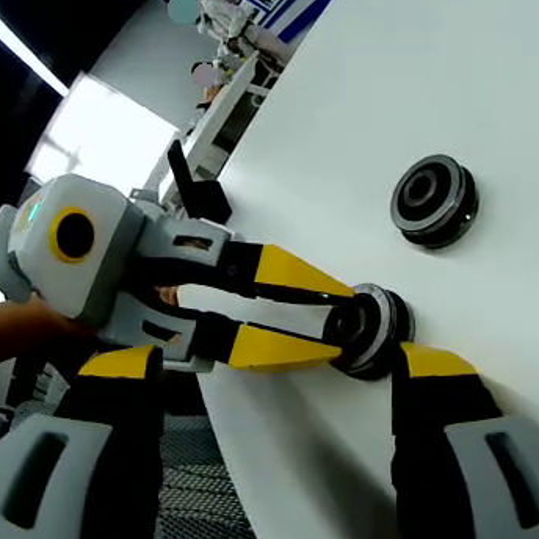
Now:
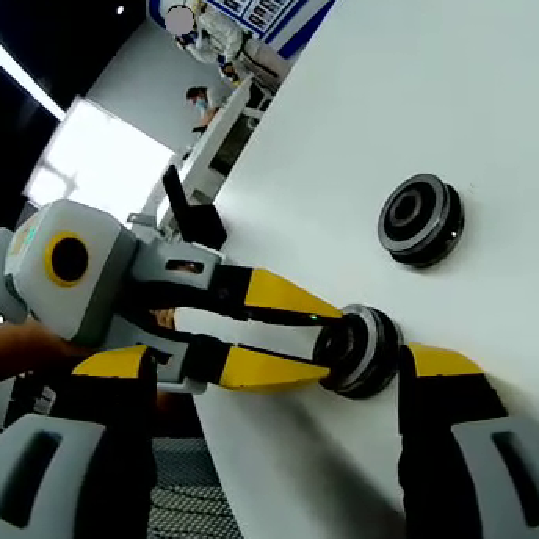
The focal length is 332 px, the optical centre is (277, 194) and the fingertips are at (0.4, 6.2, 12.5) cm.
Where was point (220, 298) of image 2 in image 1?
[229, 275]
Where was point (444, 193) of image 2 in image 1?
[459, 175]
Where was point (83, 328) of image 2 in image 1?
[88, 306]
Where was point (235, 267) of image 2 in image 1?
[245, 243]
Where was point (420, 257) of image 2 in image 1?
[433, 238]
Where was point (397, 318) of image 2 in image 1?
[409, 300]
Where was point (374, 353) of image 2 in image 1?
[386, 334]
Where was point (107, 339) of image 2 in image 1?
[111, 318]
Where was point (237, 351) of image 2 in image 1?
[246, 330]
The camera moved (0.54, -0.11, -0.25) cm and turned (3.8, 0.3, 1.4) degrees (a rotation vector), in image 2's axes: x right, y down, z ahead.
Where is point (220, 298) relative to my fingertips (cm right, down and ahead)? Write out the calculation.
Same point in image 1: (229, 275)
Lens distortion: too large to triangulate
Estimated depth ≈ 15.4 cm
Right of the camera ≈ -2.8 cm
Down from the camera ≈ 5.0 cm
From the fingertips = (right, down, depth) − fingertips = (-2.8, 5.0, 15.4) − (0.4, 6.2, 12.5) = (-3.2, -1.2, 2.9) cm
Between the fingers? no
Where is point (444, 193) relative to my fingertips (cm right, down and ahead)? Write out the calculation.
Same point in image 1: (459, 175)
Lens distortion: too large to triangulate
Estimated depth ≈ 13.1 cm
Right of the camera ≈ 7.2 cm
Down from the camera ≈ -0.1 cm
From the fingertips = (right, down, depth) − fingertips = (7.2, -0.1, 13.1) − (0.4, 6.2, 12.5) = (6.8, -6.3, 0.6) cm
Between the fingers? no
